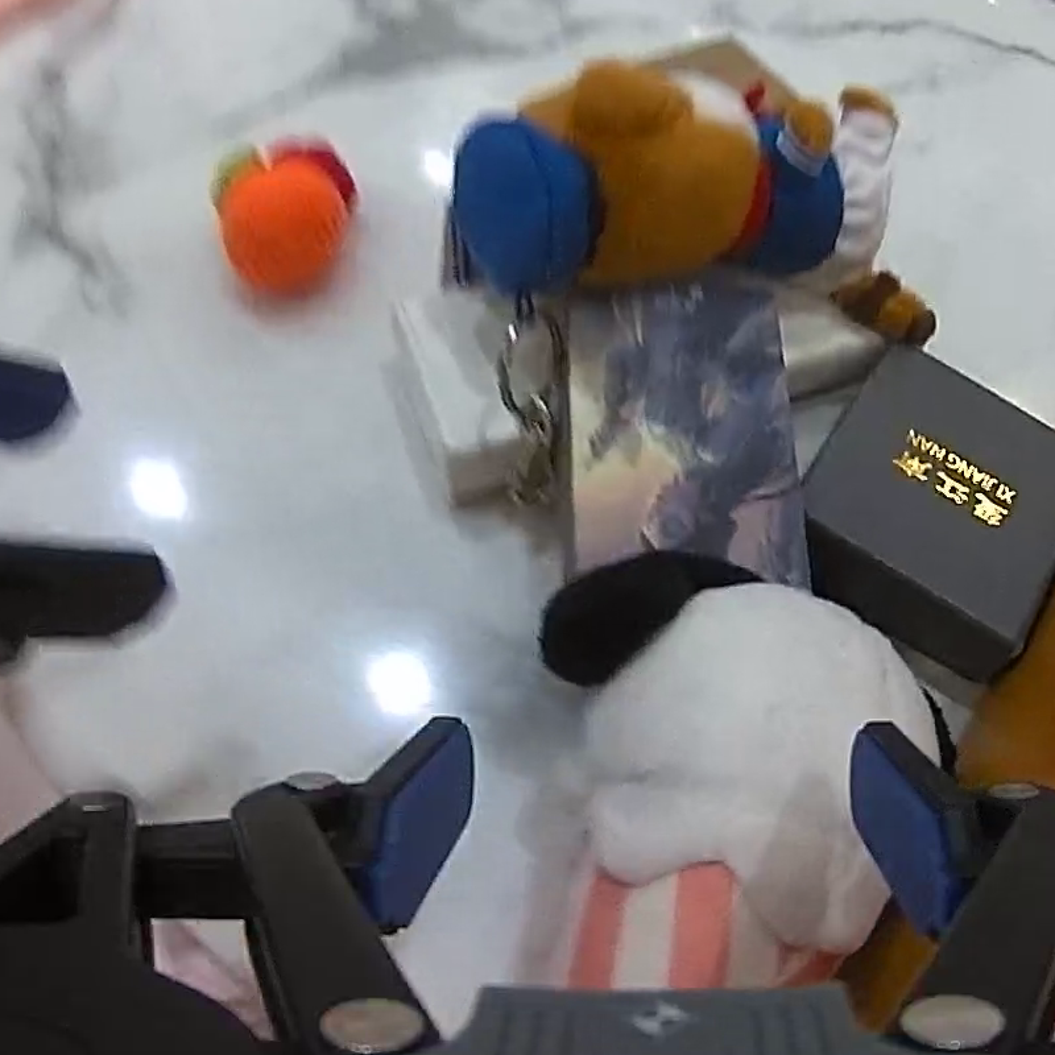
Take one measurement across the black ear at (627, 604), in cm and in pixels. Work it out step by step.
Real size ≈ 3.9 cm
Endpoints: (544, 660), (702, 555)
Size in the image = sqrt((702 - 544)^2 + (660 - 555)^2) = 190 px
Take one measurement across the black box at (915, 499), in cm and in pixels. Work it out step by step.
Real size ≈ 7.1 cm
Endpoints: (825, 445), (1051, 581)
Size in the image = sqrt((1051 - 825)^2 + (581 - 445)^2) = 264 px
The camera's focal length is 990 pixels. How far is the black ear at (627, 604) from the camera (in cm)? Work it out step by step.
Distance from the camera = focal length * real size / size in the image = 990 * 3.9 / 190 = 20.3 cm
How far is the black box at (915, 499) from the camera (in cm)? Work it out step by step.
Distance from the camera = focal length * real size / size in the image = 990 * 7.1 / 264 = 26.6 cm
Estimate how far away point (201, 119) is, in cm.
33.9
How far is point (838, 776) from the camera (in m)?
0.168
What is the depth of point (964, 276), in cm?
34.5
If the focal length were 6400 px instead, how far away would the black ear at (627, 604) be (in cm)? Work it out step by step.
Distance from the camera = focal length * real size / size in the image = 6400 * 3.9 / 190 = 131.4 cm
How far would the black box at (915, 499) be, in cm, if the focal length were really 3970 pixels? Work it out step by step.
Distance from the camera = focal length * real size / size in the image = 3970 * 7.1 / 264 = 106.8 cm
